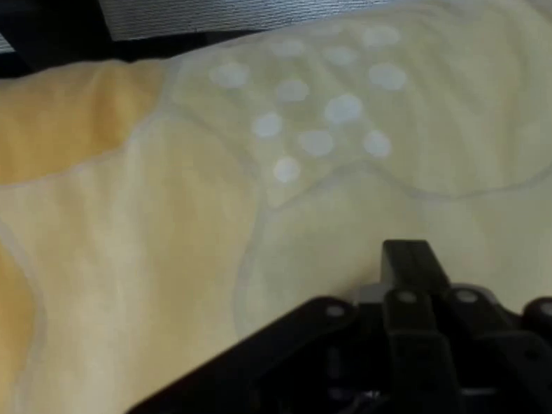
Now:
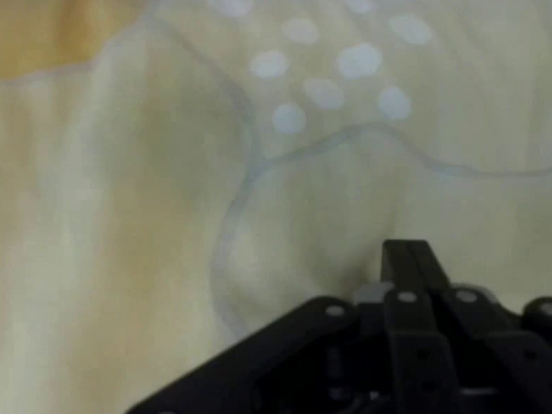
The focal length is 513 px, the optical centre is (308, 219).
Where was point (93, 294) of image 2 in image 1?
[144, 333]
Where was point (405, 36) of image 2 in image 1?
[383, 82]
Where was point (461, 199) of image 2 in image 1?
[443, 221]
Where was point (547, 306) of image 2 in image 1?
on the gripper
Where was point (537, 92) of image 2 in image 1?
[508, 116]
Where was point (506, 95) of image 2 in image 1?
[479, 122]
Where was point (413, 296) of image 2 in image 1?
on the gripper
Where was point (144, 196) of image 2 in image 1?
[175, 251]
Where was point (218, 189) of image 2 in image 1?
[234, 238]
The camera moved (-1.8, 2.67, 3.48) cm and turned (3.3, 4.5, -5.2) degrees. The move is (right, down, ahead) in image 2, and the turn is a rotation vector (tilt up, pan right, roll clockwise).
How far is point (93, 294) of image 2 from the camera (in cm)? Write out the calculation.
Same point in image 1: (144, 333)
Lens distortion: small
Corrected for the turn = (144, 333) rotated by (-3.3, -4.5, 5.2) degrees = (84, 350)
Parallax in y = 350 − 294 = 56 px
Pixels from centre = 350 − 219 = 131 px
Depth = (focal length × move down − pixels from centre × move ahead) / parallax = (513 × 2.67 − 131 × 3.48) / 56 = (1369.71 − 455.88) / 56 = 913.83 / 56 = 16.3 cm
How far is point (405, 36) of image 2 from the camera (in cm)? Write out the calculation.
Same point in image 1: (383, 82)
Lens distortion: small
Corrected for the turn = (383, 82) rotated by (-3.3, -4.5, 5.2) degrees = (352, 120)
Parallax in y = 120 − 36 = 84 px
Pixels from centre = 120 − 219 = -99 px
Depth = (focal length × move down − pixels from centre × move ahead) / parallax = (513 × 2.67 − (-99) × 3.48) / 84 = (1369.71 − (-344.52)) / 84 = 1714.23 / 84 = 20.4 cm
